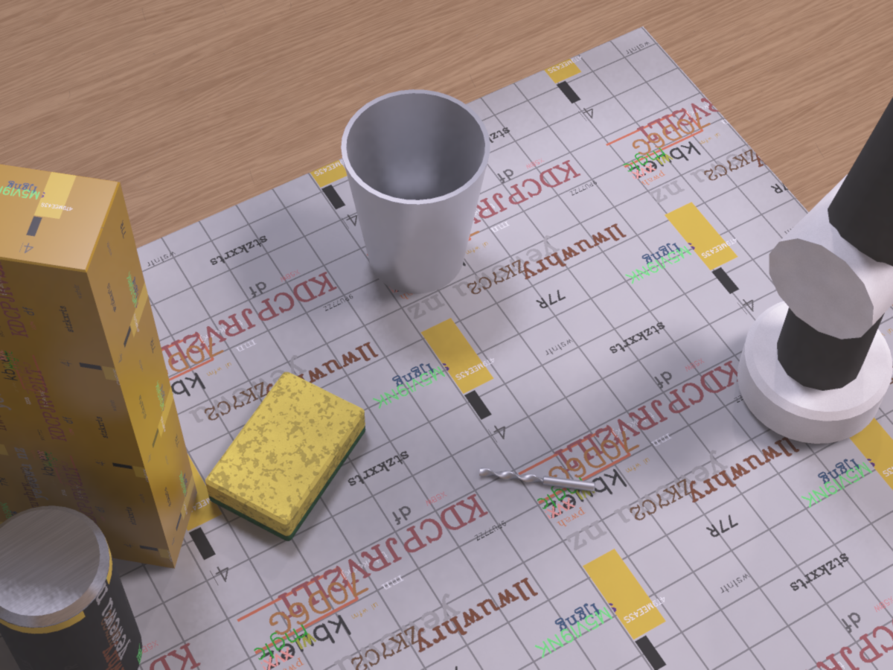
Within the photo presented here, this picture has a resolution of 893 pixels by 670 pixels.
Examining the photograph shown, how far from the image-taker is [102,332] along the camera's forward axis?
2.393 feet

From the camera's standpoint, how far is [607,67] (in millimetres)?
1154

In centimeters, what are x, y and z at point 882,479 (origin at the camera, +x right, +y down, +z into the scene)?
(26.1, 8.6, 97.3)

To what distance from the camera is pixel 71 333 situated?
735 millimetres

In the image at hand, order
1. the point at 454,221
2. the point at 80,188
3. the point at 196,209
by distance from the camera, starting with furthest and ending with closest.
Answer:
the point at 196,209 → the point at 454,221 → the point at 80,188

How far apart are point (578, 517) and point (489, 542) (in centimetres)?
5.5

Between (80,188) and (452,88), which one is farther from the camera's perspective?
(452,88)

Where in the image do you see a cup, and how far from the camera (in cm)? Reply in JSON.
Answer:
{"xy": [415, 166], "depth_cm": 103.9}

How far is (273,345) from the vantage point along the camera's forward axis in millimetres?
1021

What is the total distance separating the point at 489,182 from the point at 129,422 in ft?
1.248

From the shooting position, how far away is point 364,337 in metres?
1.025

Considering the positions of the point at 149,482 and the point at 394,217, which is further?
the point at 394,217

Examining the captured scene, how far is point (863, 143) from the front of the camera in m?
1.979

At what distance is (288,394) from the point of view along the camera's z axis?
97.3 cm

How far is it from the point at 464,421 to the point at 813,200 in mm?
1051

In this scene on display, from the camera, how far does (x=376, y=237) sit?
3.269 feet

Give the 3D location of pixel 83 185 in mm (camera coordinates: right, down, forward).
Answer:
(-160, -66, 716)

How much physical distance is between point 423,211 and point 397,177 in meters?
0.096
